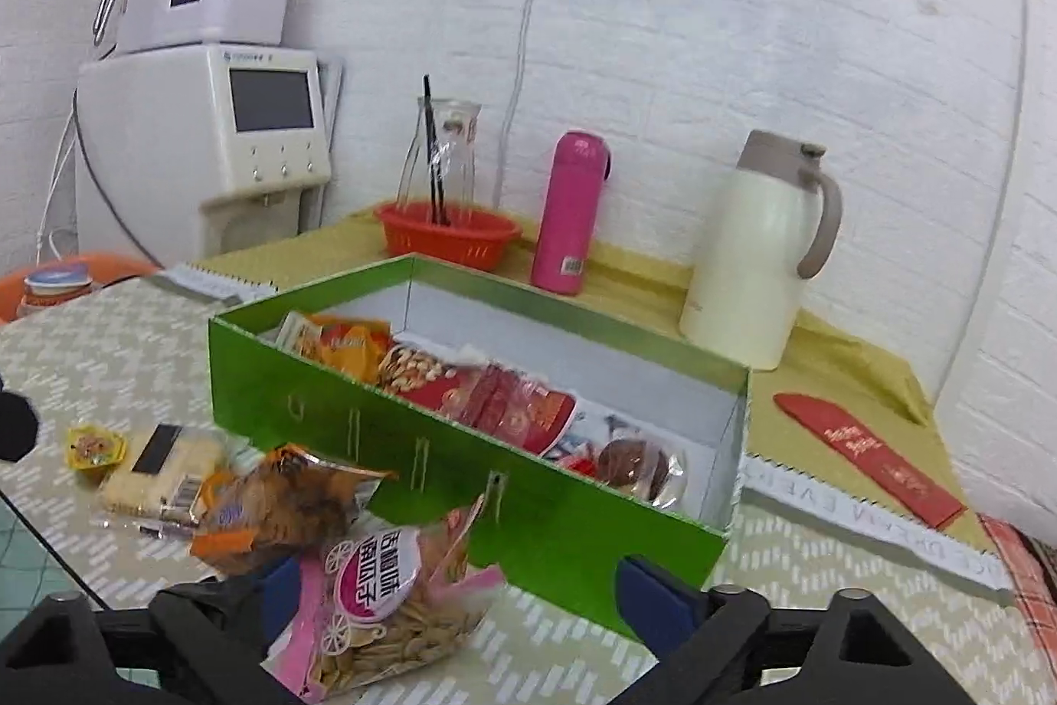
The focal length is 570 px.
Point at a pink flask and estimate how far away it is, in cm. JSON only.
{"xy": [574, 215], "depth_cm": 63.7}
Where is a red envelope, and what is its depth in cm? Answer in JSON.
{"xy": [873, 457], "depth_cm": 42.8}
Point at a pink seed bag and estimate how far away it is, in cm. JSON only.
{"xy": [391, 610], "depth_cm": 18.0}
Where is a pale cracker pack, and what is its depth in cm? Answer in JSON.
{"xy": [161, 472], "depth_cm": 26.0}
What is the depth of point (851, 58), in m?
0.466
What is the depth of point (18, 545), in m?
0.209
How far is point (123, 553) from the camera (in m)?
0.224
